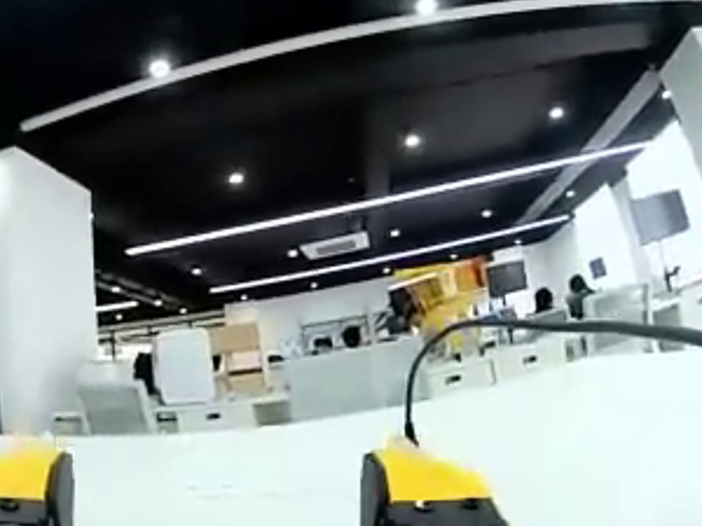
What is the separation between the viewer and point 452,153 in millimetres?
5265

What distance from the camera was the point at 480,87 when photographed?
4.126 metres

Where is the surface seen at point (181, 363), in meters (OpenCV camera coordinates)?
(-0.858, 0.538, 2.424)

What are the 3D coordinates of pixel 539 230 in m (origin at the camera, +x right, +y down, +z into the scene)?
(2.668, -0.390, 6.569)

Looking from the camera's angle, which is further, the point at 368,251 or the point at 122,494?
the point at 368,251

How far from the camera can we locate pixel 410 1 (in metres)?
2.952

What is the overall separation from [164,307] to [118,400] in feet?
10.616

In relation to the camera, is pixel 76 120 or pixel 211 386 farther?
pixel 76 120

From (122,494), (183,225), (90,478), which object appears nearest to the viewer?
(122,494)

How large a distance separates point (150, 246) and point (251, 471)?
5.142m

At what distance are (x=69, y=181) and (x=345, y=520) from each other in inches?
148.10

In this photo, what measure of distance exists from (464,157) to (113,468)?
207.80 inches

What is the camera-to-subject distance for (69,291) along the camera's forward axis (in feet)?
10.128

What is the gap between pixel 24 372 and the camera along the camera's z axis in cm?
241.9

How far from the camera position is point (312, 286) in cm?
593.1

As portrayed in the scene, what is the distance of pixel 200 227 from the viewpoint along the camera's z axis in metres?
5.668

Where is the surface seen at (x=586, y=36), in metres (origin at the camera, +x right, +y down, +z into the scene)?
(2.072, -1.737, 3.461)

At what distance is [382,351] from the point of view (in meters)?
1.578

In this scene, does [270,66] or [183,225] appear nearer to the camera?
[270,66]

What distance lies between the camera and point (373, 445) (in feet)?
2.158

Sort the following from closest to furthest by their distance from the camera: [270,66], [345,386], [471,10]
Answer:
[345,386] → [471,10] → [270,66]

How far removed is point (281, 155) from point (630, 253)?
4988 millimetres

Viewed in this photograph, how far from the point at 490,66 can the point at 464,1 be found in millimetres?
715
